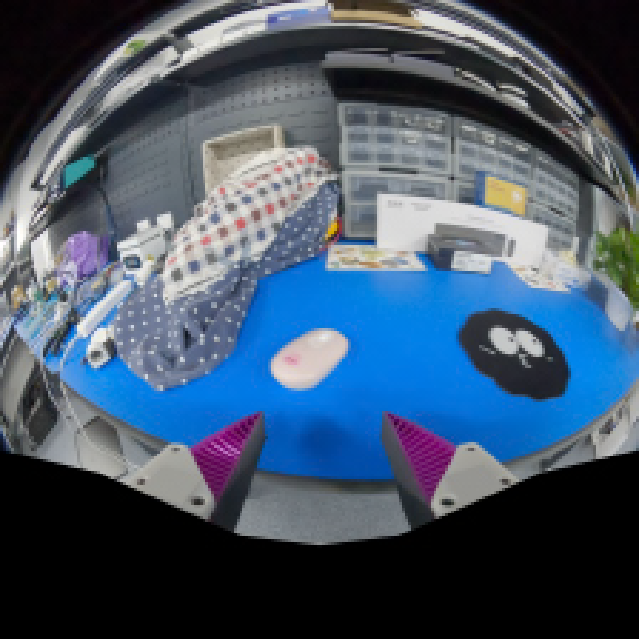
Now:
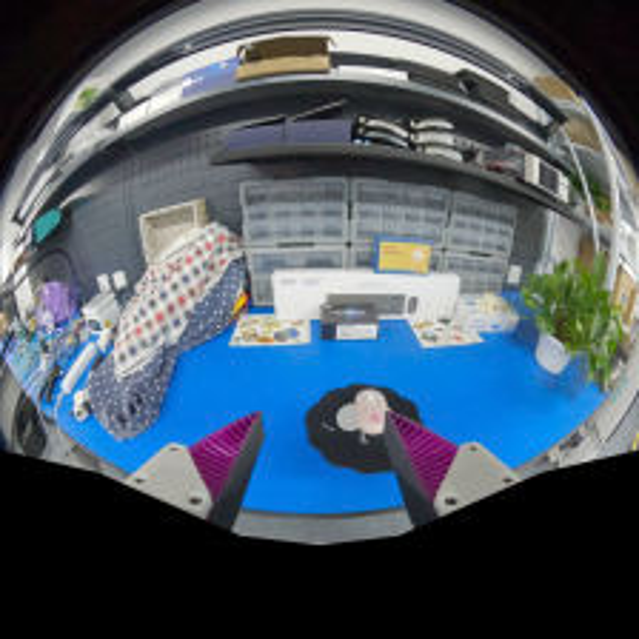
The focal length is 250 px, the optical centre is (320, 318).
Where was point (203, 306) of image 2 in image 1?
[295, 221]
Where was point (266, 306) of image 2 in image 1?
[360, 238]
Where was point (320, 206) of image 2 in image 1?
[424, 136]
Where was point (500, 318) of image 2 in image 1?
[579, 272]
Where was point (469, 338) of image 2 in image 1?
[559, 287]
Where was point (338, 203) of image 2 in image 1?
[441, 136]
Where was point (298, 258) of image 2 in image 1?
[401, 184]
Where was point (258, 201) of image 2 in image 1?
[358, 121]
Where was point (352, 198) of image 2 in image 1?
[454, 133]
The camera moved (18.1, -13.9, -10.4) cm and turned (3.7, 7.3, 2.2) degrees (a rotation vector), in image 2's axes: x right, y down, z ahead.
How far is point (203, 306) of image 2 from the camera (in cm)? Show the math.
Match in image 1: (295, 221)
Lens distortion: too large to triangulate
Depth: about 60.5 cm
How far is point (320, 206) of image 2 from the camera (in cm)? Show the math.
Match in image 1: (424, 136)
Lens distortion: too large to triangulate
Depth: about 61.4 cm
